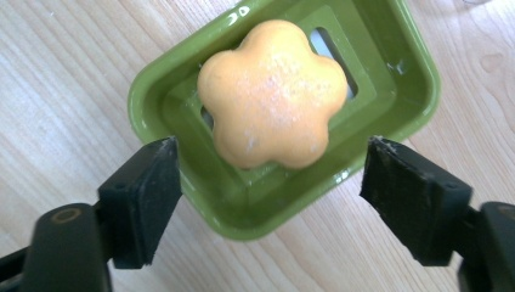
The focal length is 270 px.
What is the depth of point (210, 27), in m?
0.10
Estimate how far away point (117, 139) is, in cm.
14.2
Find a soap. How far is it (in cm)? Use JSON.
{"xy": [273, 94], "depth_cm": 8.4}
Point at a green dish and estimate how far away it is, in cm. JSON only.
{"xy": [389, 55], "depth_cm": 12.1}
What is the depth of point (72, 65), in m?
0.13
